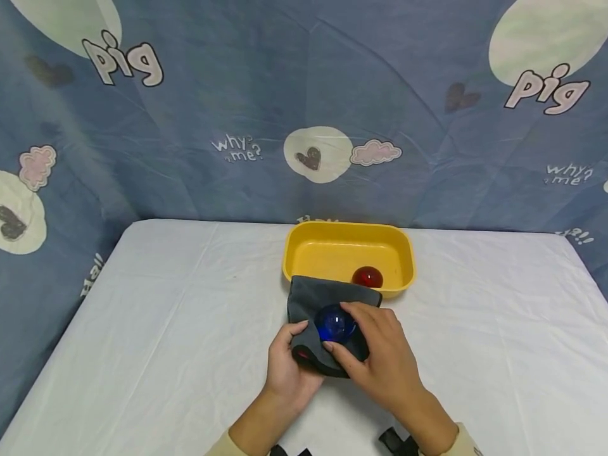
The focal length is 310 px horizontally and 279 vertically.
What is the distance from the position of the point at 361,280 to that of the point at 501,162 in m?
0.359

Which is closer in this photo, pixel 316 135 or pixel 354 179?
pixel 316 135

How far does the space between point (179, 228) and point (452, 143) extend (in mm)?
589

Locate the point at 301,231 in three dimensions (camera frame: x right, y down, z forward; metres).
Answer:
(-0.003, 0.008, 0.613)

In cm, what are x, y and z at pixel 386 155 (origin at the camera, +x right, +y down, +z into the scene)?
(15.0, -14.8, 54.6)

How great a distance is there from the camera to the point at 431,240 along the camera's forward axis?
67.8cm

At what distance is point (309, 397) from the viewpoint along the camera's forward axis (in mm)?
384

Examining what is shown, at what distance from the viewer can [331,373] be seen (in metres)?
0.391

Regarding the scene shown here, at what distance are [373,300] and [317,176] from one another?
0.268 meters

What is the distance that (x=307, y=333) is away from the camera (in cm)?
40.3

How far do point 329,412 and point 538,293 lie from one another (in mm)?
471

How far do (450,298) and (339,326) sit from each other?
0.284 meters

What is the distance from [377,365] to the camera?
1.188ft

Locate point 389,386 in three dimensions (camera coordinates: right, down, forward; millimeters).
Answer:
(102, 209, 355)

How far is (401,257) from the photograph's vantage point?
63.0cm

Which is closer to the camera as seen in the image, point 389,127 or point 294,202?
point 389,127

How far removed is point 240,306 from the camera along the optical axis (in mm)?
580

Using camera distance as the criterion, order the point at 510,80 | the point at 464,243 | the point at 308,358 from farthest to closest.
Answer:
the point at 464,243 → the point at 510,80 → the point at 308,358

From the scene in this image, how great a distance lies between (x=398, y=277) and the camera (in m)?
0.608

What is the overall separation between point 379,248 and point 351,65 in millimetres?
374

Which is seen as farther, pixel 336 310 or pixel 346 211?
pixel 346 211

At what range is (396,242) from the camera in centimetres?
63.2

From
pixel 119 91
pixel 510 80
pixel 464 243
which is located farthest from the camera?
pixel 464 243
